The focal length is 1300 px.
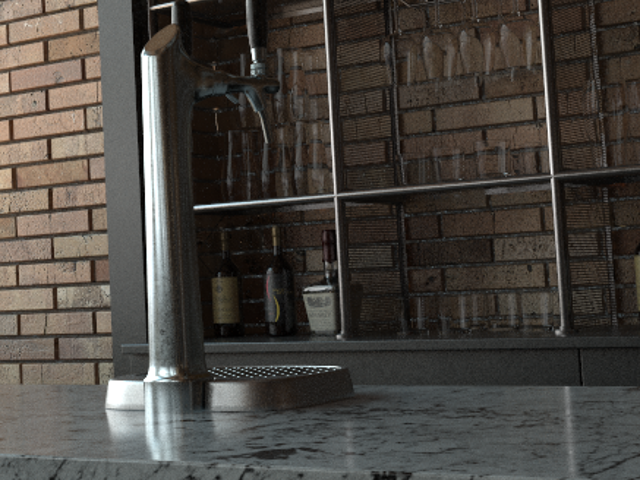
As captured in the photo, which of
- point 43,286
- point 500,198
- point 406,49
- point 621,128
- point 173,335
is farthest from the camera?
point 43,286

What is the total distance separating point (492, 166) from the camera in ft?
10.2

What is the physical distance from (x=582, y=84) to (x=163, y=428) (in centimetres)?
207

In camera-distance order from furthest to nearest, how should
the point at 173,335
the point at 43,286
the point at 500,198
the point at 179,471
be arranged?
the point at 43,286
the point at 500,198
the point at 173,335
the point at 179,471

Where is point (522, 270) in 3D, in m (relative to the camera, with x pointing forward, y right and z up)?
(3.43, 0.52, -0.08)

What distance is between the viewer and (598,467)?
99cm

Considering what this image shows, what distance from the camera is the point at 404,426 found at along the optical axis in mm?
1298

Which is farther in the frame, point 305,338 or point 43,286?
point 43,286

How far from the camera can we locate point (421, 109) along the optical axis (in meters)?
3.59

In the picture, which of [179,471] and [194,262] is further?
[194,262]

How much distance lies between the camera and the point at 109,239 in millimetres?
3589

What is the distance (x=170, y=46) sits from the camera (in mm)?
1546

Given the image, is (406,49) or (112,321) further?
(112,321)

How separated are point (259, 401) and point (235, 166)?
6.91 ft

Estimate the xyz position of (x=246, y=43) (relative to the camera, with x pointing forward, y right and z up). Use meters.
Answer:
(3.85, -0.22, 0.59)

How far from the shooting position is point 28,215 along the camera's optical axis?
3.75 metres

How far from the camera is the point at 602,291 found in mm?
3216

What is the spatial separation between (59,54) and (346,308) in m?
1.16

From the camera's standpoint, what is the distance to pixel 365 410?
4.82 ft

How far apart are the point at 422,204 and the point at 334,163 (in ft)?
1.26

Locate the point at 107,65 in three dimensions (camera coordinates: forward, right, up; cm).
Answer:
(359, -60, 49)

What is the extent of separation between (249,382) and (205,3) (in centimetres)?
225

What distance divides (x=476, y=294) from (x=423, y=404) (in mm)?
1885
